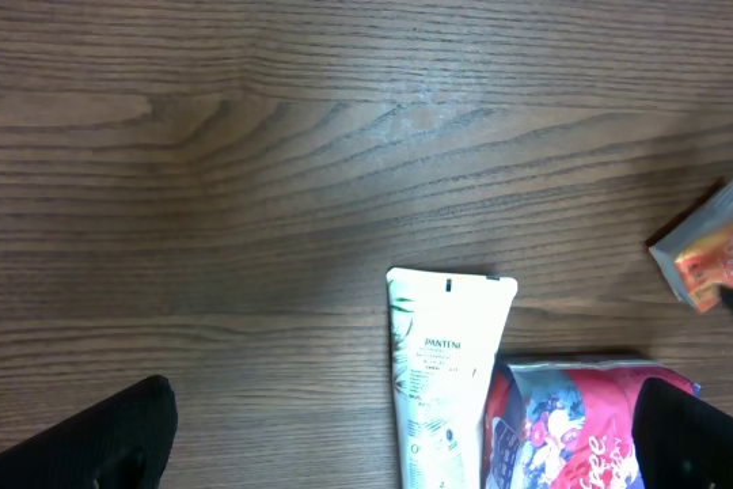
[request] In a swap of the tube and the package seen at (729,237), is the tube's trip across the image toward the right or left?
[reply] Right.
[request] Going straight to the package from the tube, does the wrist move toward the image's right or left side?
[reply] Right.
